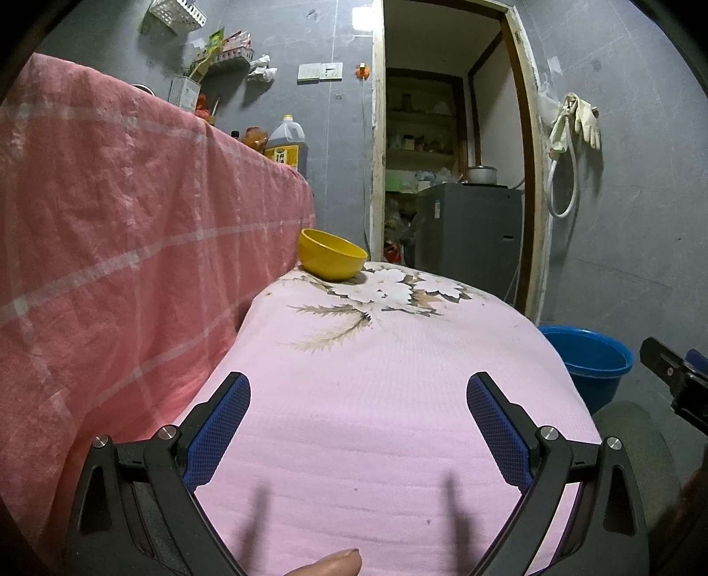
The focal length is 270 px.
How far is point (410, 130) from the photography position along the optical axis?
1.947 meters

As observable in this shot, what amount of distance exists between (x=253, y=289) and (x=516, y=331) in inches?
16.17

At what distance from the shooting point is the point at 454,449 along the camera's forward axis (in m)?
0.140

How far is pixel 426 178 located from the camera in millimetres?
2113

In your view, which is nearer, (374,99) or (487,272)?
(374,99)

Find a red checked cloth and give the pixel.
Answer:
(111,244)

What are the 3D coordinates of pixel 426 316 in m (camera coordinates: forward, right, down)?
(0.385, 0.103, 0.025)

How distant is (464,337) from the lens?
31.6 centimetres

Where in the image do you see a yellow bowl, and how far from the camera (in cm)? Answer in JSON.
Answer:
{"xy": [332, 260], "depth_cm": 46.9}

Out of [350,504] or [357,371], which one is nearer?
[350,504]

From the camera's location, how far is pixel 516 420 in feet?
0.233

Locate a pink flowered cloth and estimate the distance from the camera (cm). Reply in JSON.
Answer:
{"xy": [376, 399], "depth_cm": 18.9}

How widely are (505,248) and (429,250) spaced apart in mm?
438

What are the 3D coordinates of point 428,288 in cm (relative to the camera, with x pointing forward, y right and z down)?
(51.6, 14.3, -2.0)

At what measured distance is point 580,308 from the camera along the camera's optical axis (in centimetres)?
80.6

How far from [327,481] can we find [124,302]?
0.181 meters

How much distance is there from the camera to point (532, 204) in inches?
37.17

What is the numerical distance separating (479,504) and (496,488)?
0.62 inches

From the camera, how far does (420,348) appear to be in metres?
0.273

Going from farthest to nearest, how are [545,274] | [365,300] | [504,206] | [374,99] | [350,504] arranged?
[504,206]
[545,274]
[374,99]
[365,300]
[350,504]
